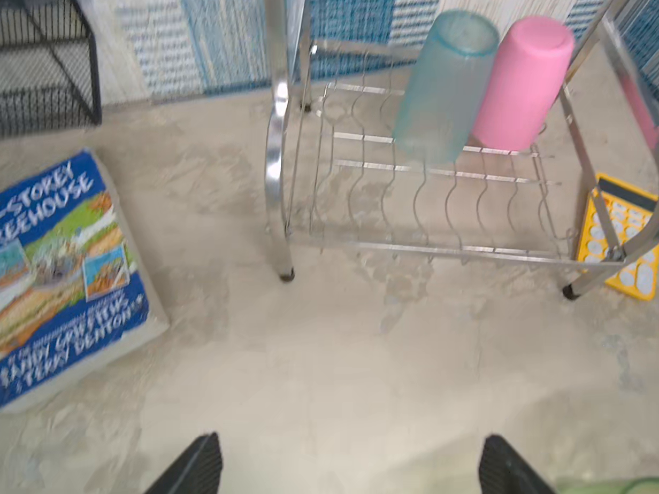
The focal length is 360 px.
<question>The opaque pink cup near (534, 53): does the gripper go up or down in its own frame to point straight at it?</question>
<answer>up</answer>
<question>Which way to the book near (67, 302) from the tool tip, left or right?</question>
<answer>left</answer>
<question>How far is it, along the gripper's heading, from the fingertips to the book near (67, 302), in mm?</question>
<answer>200</answer>
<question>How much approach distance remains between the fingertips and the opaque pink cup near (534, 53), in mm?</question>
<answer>300</answer>
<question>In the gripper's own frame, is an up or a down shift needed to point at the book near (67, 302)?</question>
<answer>down</answer>
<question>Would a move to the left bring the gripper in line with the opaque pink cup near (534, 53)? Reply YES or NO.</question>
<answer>NO.</answer>
